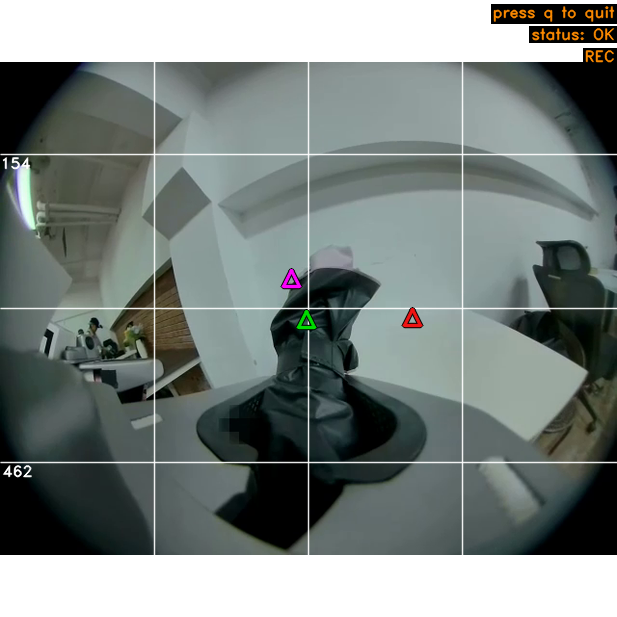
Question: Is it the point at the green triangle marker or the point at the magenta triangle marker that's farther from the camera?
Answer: the point at the magenta triangle marker

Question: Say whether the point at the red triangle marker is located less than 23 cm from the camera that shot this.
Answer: no

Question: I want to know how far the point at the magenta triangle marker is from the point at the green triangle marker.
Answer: 59.3 cm

